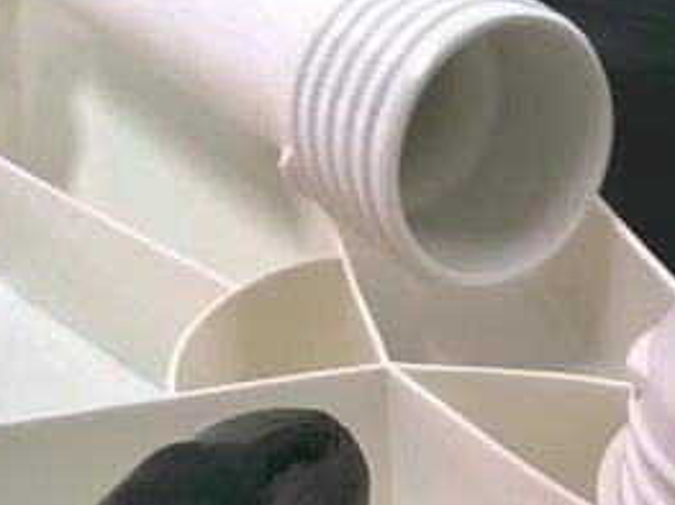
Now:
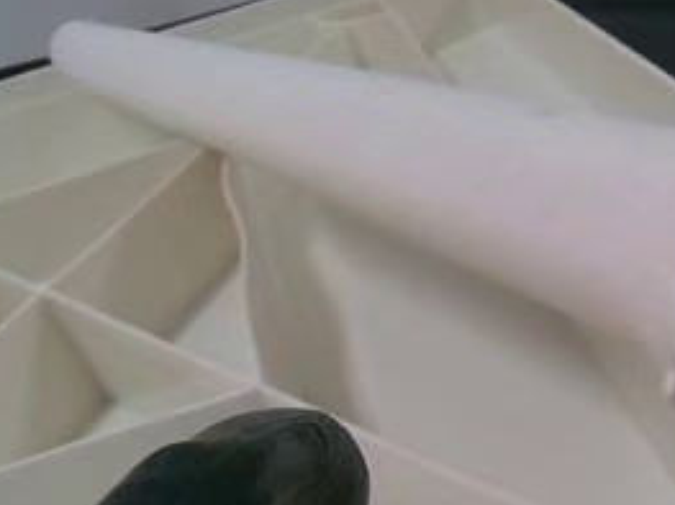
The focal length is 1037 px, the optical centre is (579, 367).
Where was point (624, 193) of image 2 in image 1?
[285, 4]
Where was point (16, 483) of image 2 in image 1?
out of view
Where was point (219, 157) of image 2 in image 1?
out of view
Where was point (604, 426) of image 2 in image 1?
[275, 257]
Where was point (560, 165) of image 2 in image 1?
out of view
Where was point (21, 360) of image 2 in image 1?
out of view
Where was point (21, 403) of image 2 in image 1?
out of view
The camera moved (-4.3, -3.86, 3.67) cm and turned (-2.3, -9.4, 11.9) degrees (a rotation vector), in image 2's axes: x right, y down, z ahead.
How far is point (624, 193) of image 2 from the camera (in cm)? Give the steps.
Same point in image 1: (285, 4)
Lens distortion: small
With the camera's turn undone = (285, 4) rotated by (2.3, 9.4, -11.9) degrees = (388, 21)
Shift in x = 388 - 624 = -236 px
Pixels from centre = 388 - 579 = -191 px
Depth = (focal length · move right - pixels from centre · move ahead) / shift = (1037 · (-4.3) - (-191) · 3.67) / (-236) = (-4459.1 - (-700.97)) / (-236) = -3758.13 / (-236) = 15.9 cm
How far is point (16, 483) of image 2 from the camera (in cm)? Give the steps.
Same point in image 1: out of view, so can't triangulate
Depth ≈ 20.5 cm
